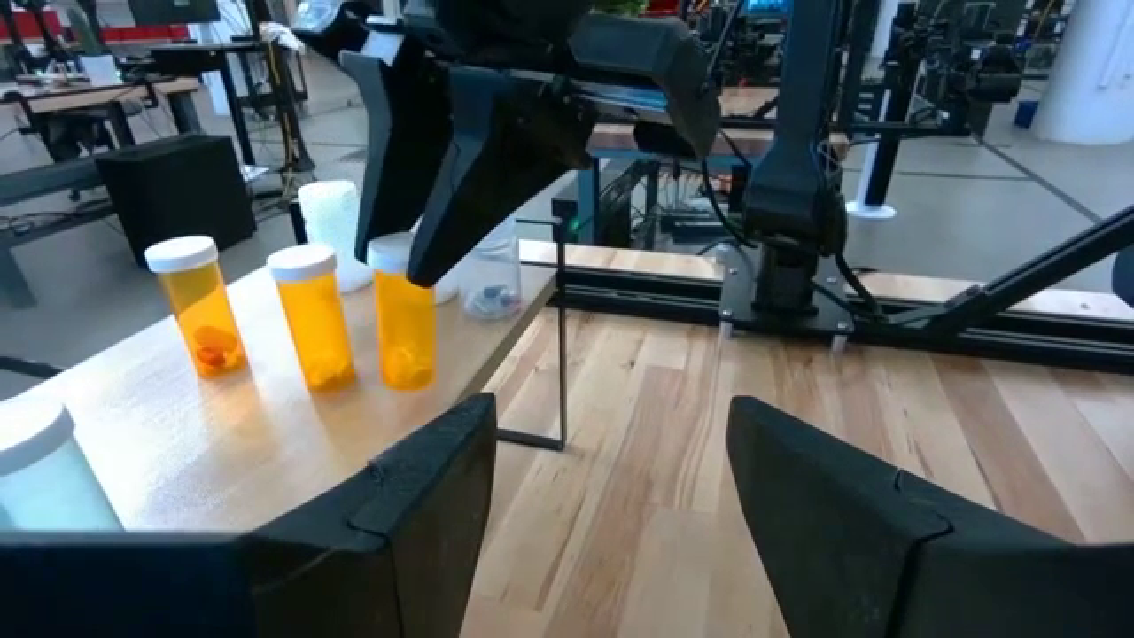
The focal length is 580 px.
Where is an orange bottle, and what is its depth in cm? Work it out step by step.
Location: (404, 328)
Edge pixels: (397, 235), (415, 388)
Size in the image = sqrt((415 - 397)^2 + (388 - 235)^2) = 154 px
True size ≈ 6.8 cm
Depth = focal length * true size / size in the image = 580 * 6.8 / 154 = 25.6 cm
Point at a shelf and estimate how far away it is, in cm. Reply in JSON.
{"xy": [162, 426], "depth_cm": 23.5}
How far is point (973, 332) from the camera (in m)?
0.534
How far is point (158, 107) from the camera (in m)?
3.248
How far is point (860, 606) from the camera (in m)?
0.069
